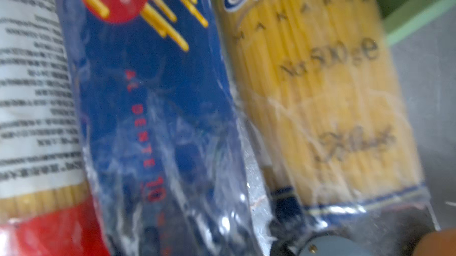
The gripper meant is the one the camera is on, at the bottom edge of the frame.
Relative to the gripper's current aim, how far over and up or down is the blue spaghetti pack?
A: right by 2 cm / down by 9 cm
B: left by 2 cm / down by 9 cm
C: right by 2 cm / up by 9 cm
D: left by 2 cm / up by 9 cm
D
